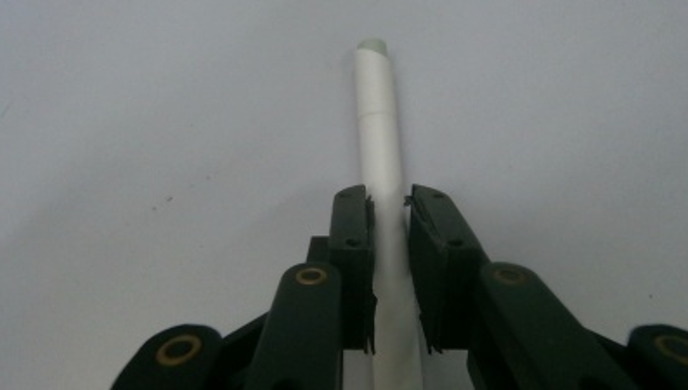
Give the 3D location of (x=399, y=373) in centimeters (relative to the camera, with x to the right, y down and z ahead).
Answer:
(1.2, 4.0, 8.3)

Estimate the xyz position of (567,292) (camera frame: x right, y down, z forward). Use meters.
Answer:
(0.064, 0.028, 0.105)

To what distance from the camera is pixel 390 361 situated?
0.084m

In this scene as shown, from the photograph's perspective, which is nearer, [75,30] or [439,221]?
[439,221]

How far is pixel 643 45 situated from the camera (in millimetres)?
122

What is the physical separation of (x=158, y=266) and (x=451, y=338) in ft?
0.315

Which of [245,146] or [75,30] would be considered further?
[75,30]

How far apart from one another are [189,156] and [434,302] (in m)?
0.099

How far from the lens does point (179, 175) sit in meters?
0.132

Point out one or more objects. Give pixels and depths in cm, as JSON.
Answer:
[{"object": "slim white pen-like stick", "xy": [378, 144], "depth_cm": 9.8}]

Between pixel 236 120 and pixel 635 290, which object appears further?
pixel 236 120

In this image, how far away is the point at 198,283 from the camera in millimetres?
121

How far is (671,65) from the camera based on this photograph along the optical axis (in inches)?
4.68

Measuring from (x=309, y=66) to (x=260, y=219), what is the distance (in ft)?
0.190

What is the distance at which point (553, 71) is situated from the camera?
12.4 centimetres

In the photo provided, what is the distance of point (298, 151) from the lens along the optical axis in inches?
5.06

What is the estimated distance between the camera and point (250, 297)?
11.8 centimetres

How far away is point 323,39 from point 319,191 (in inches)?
2.32
